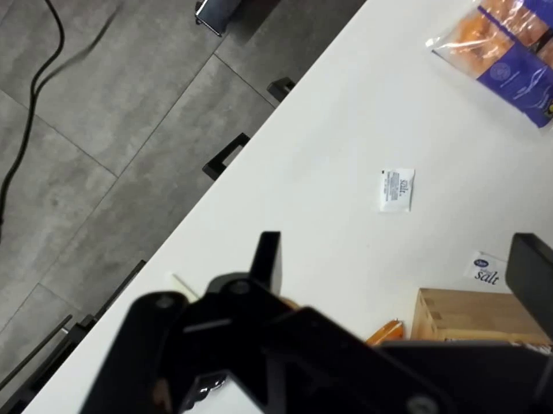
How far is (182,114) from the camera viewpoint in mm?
1205

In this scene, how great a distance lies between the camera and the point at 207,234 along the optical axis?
363mm

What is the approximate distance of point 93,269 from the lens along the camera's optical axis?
1.381 metres

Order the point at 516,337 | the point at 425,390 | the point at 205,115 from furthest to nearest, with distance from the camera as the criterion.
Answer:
the point at 205,115 → the point at 516,337 → the point at 425,390

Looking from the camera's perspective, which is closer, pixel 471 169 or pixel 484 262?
pixel 471 169

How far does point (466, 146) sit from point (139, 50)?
104.9 centimetres

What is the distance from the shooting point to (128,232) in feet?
4.371

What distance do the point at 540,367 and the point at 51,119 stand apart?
1.371m

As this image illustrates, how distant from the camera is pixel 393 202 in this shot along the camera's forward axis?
33.7 centimetres

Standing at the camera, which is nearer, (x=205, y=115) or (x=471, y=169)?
(x=471, y=169)

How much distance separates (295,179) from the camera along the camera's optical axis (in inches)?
13.42

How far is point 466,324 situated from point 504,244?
82mm

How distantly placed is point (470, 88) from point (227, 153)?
11.92 inches

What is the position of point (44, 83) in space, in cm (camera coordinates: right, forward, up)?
(-62.4, 120.9, 33.7)

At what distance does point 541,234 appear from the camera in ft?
1.104

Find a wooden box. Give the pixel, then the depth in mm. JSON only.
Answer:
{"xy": [478, 310], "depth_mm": 329}

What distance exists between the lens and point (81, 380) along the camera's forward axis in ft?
1.387

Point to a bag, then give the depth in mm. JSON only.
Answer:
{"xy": [530, 64], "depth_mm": 271}

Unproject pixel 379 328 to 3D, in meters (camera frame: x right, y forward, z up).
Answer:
(0.094, 0.377, -0.110)
